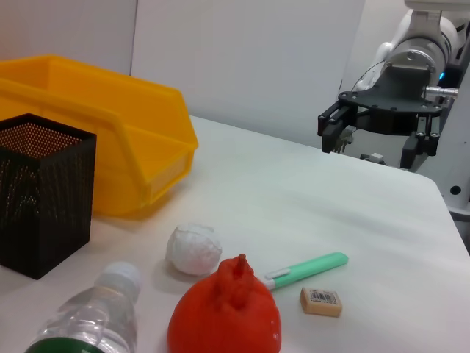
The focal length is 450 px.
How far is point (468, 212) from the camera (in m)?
2.12
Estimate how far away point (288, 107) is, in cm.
87.8
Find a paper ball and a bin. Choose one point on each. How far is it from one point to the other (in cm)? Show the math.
Paper ball: pixel (193, 248), depth ~ 39.5 cm
Bin: pixel (137, 118), depth ~ 56.2 cm
Offset across the image ~ 16.1 cm
Depth offset = 56.2 - 39.5 = 16.7 cm
Straight-line distance = sqrt(offset across the image**2 + depth offset**2) = sqrt(16.1**2 + 16.7**2) = 23.2 cm
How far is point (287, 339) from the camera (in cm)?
36.2
